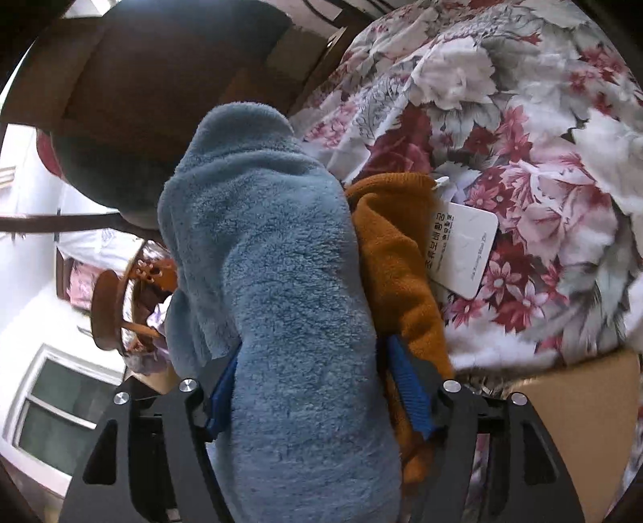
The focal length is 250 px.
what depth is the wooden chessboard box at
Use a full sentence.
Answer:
There isn't a wooden chessboard box in this view.
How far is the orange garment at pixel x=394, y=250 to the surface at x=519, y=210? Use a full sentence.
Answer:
A string stretched from the orange garment at pixel x=394, y=250 to the surface at x=519, y=210 would measure 76 millimetres.
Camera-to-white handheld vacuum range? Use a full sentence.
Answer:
No white handheld vacuum in view, so I can't say.
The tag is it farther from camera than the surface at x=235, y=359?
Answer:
yes
